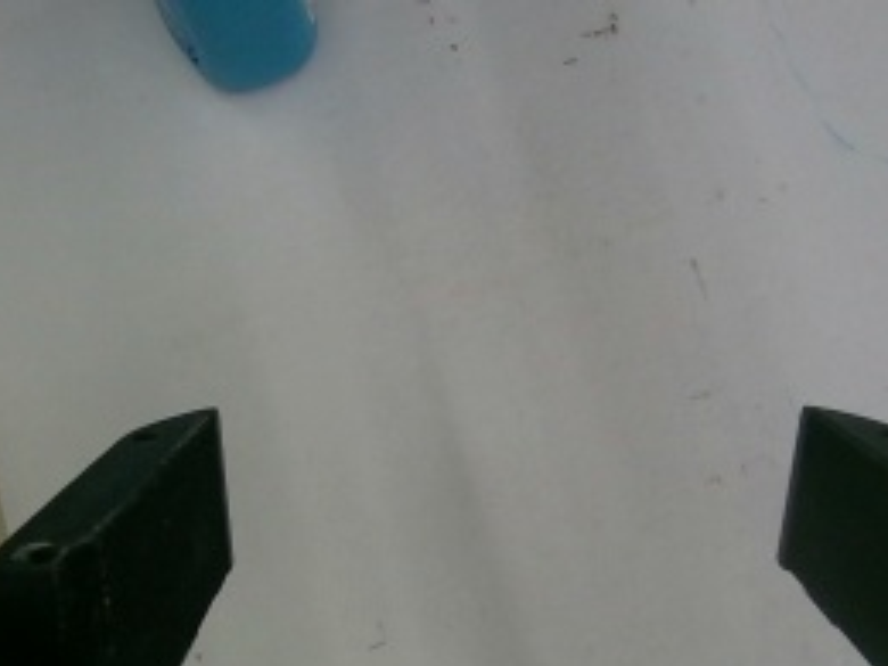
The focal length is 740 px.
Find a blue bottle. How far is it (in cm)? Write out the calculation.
Location: (247, 39)
Edges: (182, 46), (312, 46)
Size in the image = 312 - 182 = 130 px
Actual size ≈ 4.1 cm
Distance = focal length × actual size / size in the image = 740 × 4.1 / 130 = 23.3 cm
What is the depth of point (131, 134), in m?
0.253
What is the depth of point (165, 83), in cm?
25.6
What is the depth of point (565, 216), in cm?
24.8
